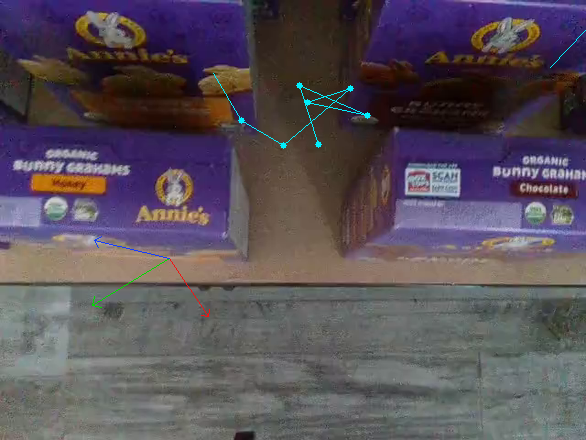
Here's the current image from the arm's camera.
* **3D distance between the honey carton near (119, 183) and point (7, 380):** 34.0 cm.
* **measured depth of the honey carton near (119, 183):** 24.4 cm.
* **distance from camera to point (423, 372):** 50.7 cm.
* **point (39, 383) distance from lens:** 49.0 cm.
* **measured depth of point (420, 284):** 45.3 cm.
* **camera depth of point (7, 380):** 48.9 cm.
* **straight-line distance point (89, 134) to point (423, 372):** 37.4 cm.
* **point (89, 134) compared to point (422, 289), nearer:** Point (89, 134).
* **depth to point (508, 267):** 45.1 cm.
